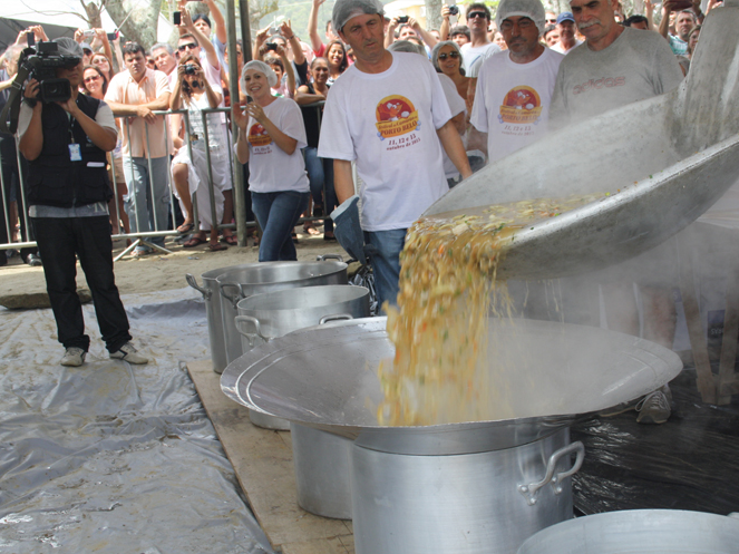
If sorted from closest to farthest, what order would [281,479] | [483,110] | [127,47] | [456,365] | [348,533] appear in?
[456,365]
[348,533]
[281,479]
[483,110]
[127,47]

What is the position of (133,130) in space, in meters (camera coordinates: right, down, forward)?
(-2.38, -1.47, 7.35)

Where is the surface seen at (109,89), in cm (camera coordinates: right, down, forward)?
(-264, -191, 743)

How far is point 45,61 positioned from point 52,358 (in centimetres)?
169

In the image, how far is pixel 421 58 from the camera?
125 inches

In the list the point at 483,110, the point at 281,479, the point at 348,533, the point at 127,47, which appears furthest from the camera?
the point at 127,47

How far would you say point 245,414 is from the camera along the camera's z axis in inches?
131

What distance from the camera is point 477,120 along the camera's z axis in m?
3.60

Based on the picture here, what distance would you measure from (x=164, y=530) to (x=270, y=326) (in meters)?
0.79

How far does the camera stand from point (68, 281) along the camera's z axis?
13.3 ft

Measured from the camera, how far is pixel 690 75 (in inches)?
74.4

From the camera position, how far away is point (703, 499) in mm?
2239

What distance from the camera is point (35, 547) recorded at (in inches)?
91.7

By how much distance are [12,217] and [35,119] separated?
14.7 feet

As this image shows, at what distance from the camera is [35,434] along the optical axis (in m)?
3.17

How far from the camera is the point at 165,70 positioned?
810cm

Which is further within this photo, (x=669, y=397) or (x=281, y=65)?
(x=281, y=65)

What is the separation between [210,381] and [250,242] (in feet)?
13.2

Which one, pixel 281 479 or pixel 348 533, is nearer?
pixel 348 533

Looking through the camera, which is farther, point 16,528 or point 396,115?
point 396,115

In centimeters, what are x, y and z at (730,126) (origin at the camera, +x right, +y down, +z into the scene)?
(88, -37, 174)

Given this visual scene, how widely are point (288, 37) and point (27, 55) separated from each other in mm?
3763

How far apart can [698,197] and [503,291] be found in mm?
572
